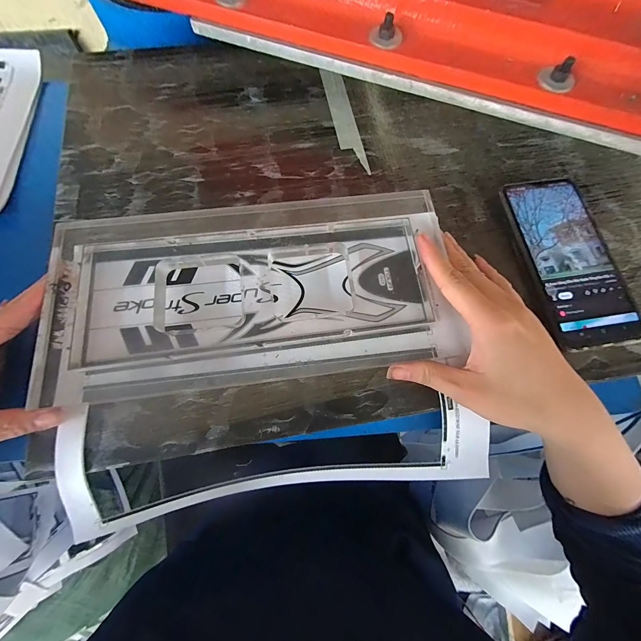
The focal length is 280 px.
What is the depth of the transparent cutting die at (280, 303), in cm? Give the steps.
Opposite edges: (38, 334), (435, 298)
Real size ~ 33.1 cm
Apparent size = sqrt((435 - 38)**2 + (334 - 298)**2) = 399 px
Distance = focal length * real size / apparent size = 280 * 33.1 / 399 = 23.2 cm
